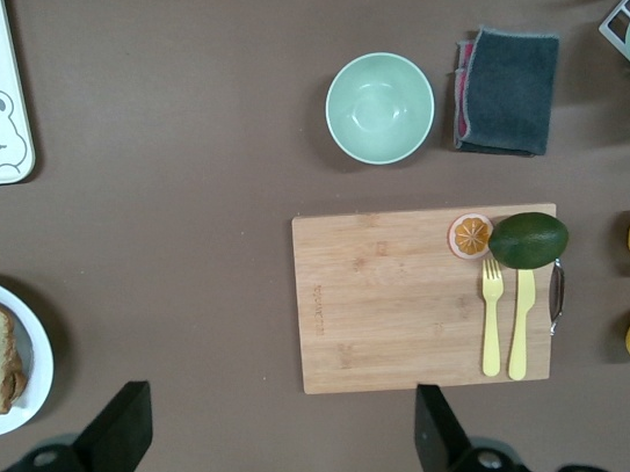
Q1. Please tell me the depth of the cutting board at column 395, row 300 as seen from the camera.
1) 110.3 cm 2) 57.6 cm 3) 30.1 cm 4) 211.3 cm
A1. 2) 57.6 cm

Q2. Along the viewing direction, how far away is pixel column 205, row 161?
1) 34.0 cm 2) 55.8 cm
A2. 2) 55.8 cm

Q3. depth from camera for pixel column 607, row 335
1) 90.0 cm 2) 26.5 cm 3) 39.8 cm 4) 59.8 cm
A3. 4) 59.8 cm

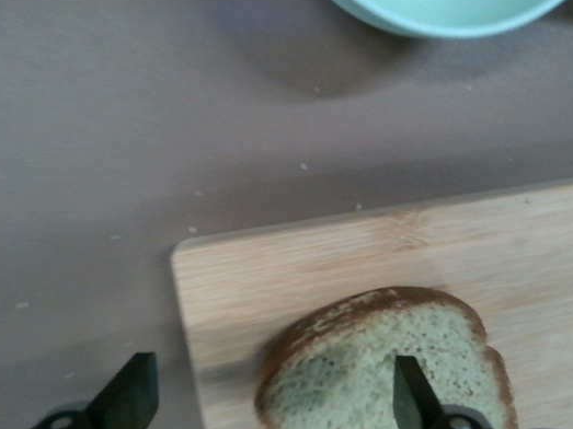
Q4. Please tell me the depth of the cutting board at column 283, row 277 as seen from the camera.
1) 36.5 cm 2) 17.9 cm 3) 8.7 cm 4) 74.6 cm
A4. 2) 17.9 cm

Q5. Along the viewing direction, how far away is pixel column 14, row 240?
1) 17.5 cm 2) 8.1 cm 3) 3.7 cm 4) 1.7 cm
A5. 1) 17.5 cm

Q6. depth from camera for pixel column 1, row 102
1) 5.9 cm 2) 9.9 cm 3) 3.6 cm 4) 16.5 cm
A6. 4) 16.5 cm

